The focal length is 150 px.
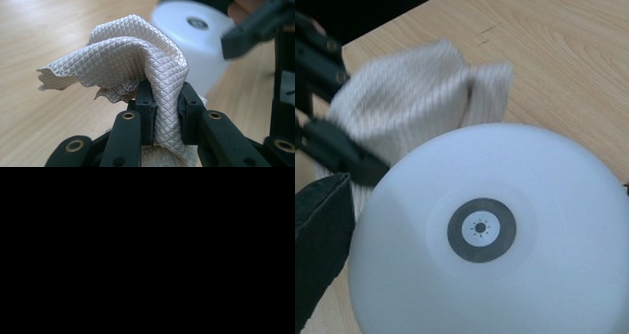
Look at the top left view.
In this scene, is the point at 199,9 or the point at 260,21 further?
the point at 199,9

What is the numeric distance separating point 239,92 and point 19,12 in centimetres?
43.9

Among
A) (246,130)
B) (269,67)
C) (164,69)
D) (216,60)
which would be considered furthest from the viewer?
(269,67)

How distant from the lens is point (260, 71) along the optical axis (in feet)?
1.006

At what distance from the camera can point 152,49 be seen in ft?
0.283

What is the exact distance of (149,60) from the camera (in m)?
0.085

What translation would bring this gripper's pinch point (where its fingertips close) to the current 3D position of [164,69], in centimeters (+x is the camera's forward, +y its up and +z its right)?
(-2.9, 1.5, 0.0)

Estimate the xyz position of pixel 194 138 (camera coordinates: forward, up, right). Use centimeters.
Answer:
(6.8, -2.4, 2.1)

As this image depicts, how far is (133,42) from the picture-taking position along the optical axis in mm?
83

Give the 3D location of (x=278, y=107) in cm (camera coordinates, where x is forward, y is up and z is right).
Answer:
(29.9, -4.8, 26.0)

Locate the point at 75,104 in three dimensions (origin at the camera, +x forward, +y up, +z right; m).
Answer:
(0.194, -0.027, -0.093)

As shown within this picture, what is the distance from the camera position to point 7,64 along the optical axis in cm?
21.5

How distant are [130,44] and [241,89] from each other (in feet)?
0.827

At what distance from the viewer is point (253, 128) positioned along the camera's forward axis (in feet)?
0.709

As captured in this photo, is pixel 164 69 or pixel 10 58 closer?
pixel 164 69

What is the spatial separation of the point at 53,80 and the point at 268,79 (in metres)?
0.357

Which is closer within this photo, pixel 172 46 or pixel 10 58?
pixel 172 46

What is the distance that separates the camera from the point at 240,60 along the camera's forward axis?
31.9cm

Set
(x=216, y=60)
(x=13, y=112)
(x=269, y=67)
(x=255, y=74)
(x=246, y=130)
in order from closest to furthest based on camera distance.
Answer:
(x=216, y=60)
(x=13, y=112)
(x=246, y=130)
(x=255, y=74)
(x=269, y=67)

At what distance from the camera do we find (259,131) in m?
0.215

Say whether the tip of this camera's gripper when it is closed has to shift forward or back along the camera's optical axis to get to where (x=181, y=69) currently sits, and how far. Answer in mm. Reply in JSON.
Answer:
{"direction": "back", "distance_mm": 23}

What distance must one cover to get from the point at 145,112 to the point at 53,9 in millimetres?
366

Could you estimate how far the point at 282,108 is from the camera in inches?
11.81

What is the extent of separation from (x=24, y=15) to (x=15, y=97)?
0.196 meters

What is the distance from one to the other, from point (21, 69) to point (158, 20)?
8.34 inches

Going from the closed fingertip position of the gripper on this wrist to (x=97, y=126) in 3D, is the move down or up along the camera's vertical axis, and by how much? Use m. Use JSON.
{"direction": "down", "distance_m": 0.045}

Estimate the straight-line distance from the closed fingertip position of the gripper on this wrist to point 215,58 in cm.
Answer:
4.9
